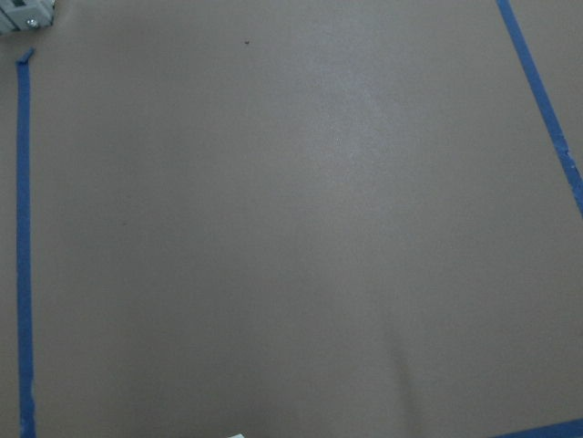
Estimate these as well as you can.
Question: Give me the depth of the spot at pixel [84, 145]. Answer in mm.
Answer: Its depth is about 329 millimetres.

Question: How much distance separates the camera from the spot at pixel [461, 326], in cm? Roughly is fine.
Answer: The camera is 29 centimetres from the spot at pixel [461, 326].

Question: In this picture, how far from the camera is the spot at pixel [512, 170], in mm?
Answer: 314 millimetres.

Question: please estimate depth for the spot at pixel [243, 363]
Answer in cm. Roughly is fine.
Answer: Looks like 29 centimetres.

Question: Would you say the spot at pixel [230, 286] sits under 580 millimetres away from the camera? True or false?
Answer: True

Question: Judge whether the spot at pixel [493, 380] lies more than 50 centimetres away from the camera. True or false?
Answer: False

